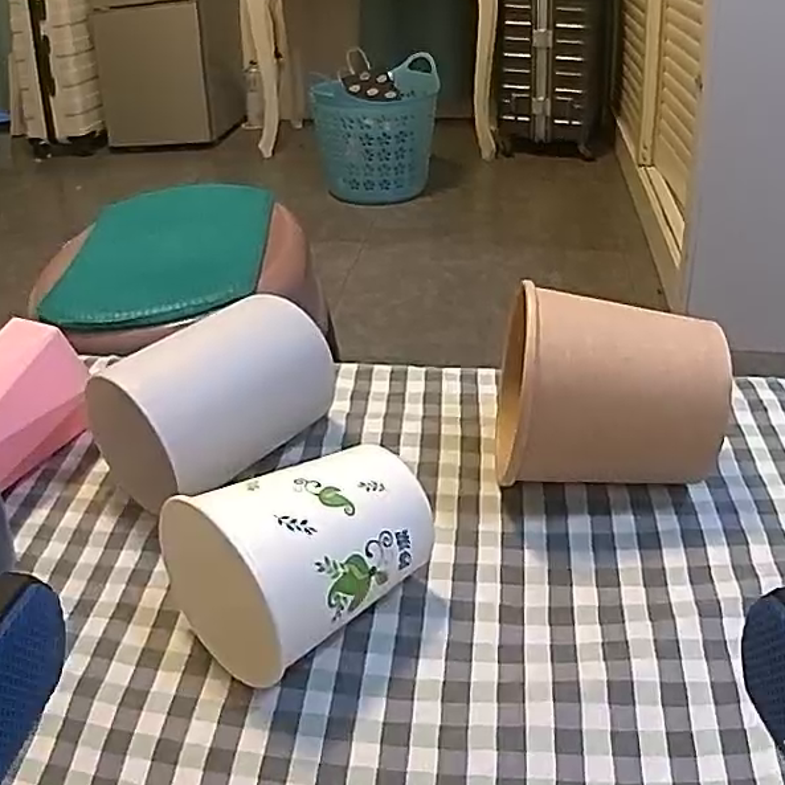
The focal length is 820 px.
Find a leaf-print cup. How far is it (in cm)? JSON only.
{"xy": [272, 560], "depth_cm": 24.1}
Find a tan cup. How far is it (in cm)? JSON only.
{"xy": [609, 393], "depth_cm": 31.0}
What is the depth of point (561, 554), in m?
0.321
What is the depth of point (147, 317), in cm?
61.1
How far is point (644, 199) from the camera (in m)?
1.918
